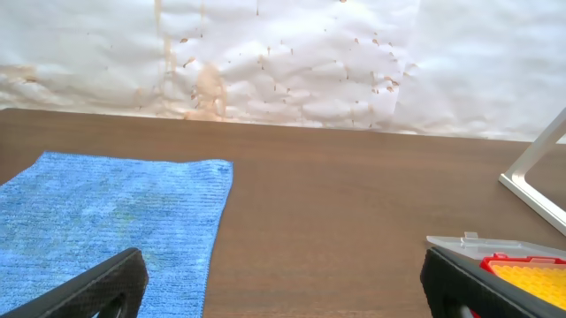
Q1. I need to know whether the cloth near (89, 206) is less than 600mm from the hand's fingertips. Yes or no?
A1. Yes

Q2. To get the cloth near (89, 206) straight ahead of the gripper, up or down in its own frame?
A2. Down

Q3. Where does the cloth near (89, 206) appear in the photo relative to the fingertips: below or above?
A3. Above

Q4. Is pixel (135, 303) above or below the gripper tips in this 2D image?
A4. Below

